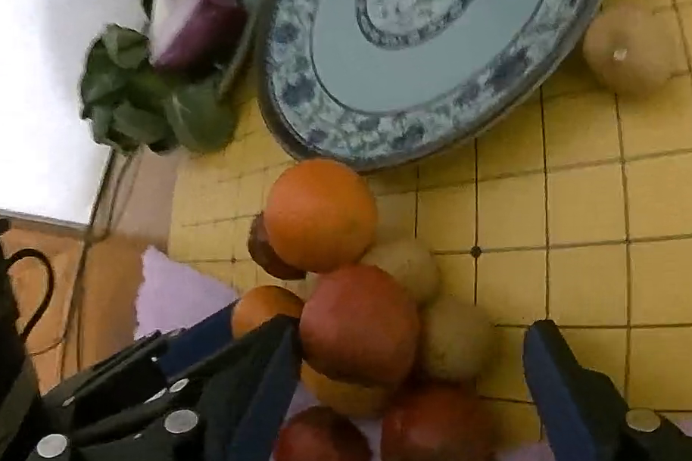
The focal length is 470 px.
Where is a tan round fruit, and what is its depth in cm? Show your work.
Pixel: (409, 263)
Endpoints: (379, 244), (439, 287)
Apparent size = √((439 − 379)² + (287 − 244)²) = 74 px
Real size ≈ 2.2 cm
Distance from the camera = focal length × real size ÷ apparent size = 470 × 2.2 ÷ 74 = 14.0 cm
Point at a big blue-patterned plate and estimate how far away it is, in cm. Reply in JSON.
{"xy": [401, 37], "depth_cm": 17.5}
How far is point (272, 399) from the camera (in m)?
0.089
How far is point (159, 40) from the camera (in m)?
0.229
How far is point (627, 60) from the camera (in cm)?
10.5
